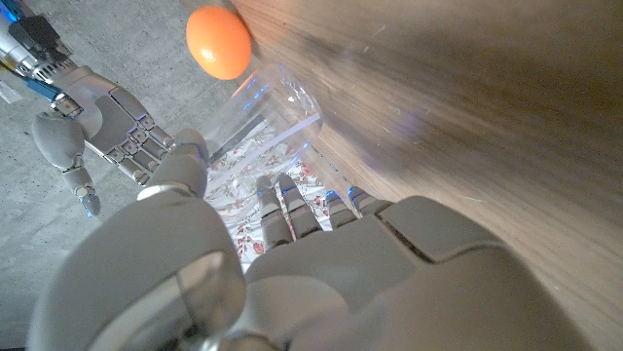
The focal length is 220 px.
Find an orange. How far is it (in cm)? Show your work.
Location: (219, 41)
Opposite edges: (187, 42), (250, 42)
Size in pixels = 250 - 187 = 63 px
Physical size ~ 7.2 cm
Distance = focal length * physical size / size in pixels = 220 * 7.2 / 63 = 25.1 cm
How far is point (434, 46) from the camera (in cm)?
8.4
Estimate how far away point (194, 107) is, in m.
0.862
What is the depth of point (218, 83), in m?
0.863
